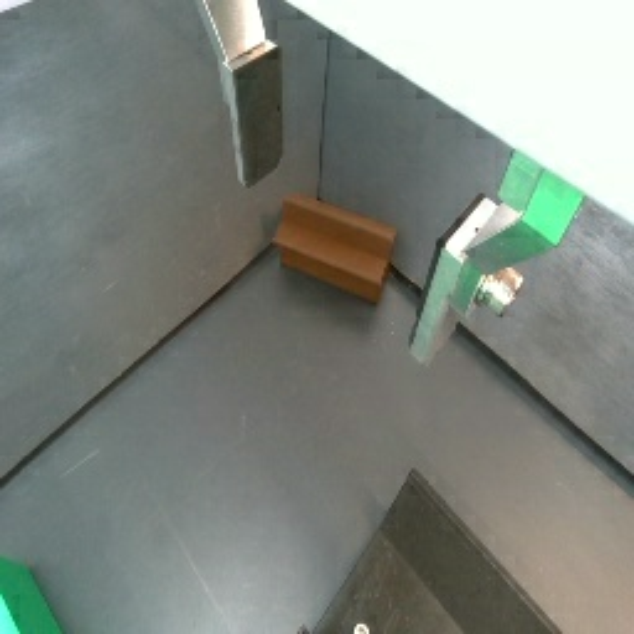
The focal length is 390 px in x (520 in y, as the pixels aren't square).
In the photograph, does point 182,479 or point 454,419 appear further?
point 454,419

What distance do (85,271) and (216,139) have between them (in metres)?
0.138

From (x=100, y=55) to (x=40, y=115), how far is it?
56 millimetres

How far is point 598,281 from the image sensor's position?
28.5 centimetres

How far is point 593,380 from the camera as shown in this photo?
11.27 inches

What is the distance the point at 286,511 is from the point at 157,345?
0.513 feet

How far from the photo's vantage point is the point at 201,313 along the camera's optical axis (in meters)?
0.352

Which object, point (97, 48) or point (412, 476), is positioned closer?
point (412, 476)

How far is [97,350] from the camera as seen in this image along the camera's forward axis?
0.306 metres

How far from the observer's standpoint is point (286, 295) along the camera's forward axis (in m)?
0.361

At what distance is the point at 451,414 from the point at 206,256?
23.1cm

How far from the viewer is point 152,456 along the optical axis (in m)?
0.292

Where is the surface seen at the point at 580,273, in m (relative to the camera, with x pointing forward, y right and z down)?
(0.290, 0.205, -0.026)

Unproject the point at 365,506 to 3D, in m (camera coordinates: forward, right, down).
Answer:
(0.275, 0.040, 0.100)

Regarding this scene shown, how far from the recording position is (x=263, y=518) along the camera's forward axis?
0.272 meters

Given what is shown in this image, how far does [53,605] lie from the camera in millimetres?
248

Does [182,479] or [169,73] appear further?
[169,73]

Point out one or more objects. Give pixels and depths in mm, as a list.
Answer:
- brown block (330, 248): 342 mm
